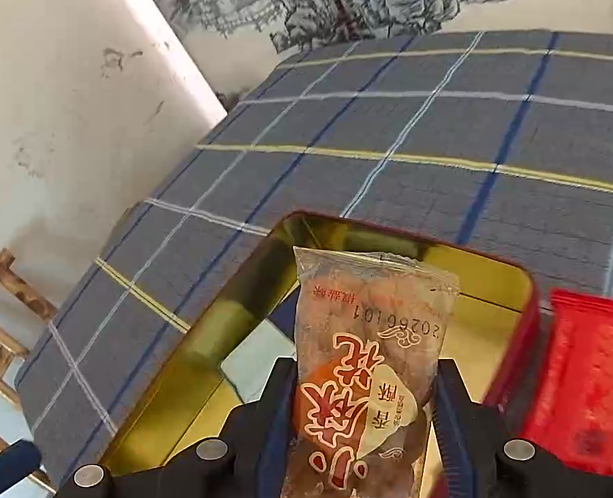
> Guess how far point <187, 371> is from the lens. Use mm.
Point <187, 371> sits about 258 millimetres away.
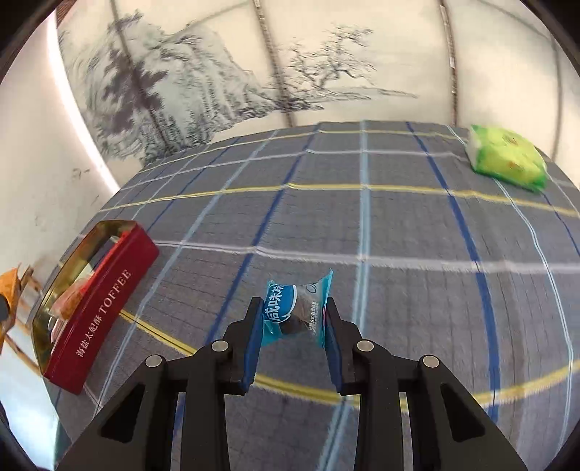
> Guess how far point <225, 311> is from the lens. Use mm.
Point <225, 311> sits about 170 millimetres away.
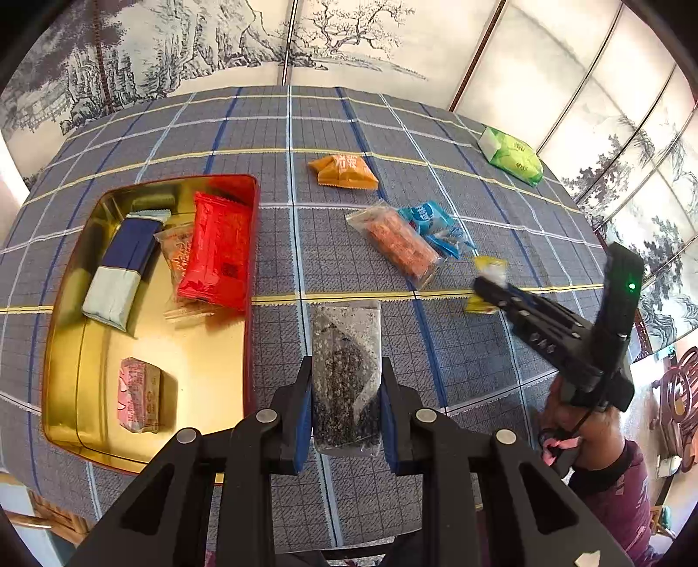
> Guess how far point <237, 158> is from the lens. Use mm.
Point <237, 158> sits about 289 millimetres away.
